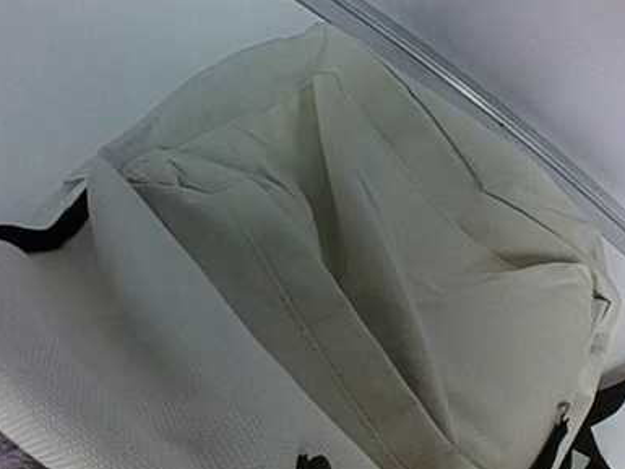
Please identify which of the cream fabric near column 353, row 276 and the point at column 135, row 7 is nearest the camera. Comparing the cream fabric near column 353, row 276 and the point at column 135, row 7, the smaller distance from the camera belongs to the cream fabric near column 353, row 276.
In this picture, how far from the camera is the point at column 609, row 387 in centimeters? The distance between the lens and the point at column 609, row 387 is 39.9cm.
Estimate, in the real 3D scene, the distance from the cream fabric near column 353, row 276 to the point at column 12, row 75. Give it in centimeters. The cream fabric near column 353, row 276 and the point at column 12, row 75 sit about 29.7cm from each other.
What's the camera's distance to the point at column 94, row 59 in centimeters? In this image, the depth of the point at column 94, row 59 is roughly 39.2cm.
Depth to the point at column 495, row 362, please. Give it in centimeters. Along the camera's viewing axis, the point at column 495, row 362 is 31.9cm out.
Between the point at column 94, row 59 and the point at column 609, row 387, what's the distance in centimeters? The segment joining the point at column 94, row 59 and the point at column 609, row 387 has a length of 48.2cm.
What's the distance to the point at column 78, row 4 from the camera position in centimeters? The range from the camera to the point at column 78, row 4 is 40.2cm.
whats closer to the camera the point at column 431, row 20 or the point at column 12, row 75 Depth-wise, of the point at column 431, row 20 and the point at column 12, row 75, the nearer is the point at column 12, row 75.
